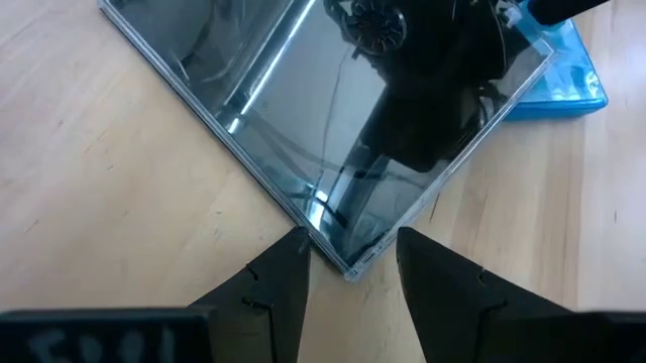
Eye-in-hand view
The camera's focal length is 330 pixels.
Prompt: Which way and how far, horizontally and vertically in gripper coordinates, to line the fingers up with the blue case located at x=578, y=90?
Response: Right by 5.0 in, up by 1.7 in.

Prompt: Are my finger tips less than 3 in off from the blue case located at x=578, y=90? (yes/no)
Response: No.

